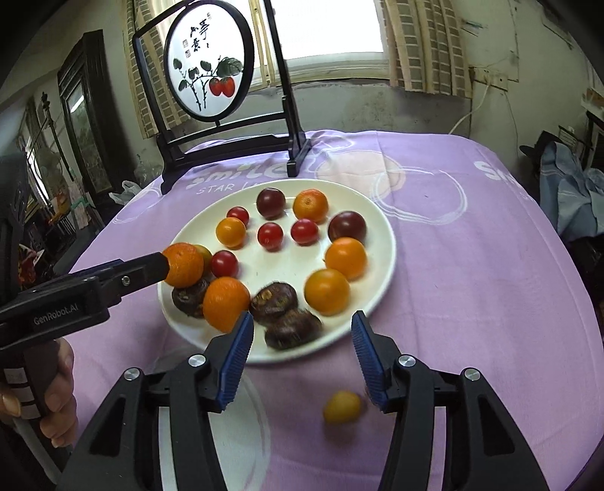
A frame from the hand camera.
Operator: Is the width of the cherry tomato located at column 305, row 230 under 70 mm?
Robot: Yes.
Operator: State whether the large orange mandarin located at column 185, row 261 lies to the right or left of the plate located at column 292, row 264 as seen in the image.
Robot: left
Operator: In the photo, is the cherry tomato located at column 305, row 230 right or left of the large orange mandarin?
Robot: right
Operator: Express, in the camera's frame, the shift needed to bring the fruit located at column 227, row 295 to the location of the plate located at column 292, row 264: left/right, up/down, forward/back. (in millimetres) A rough figure will do.
Robot: right by 48, up by 22 and forward by 72
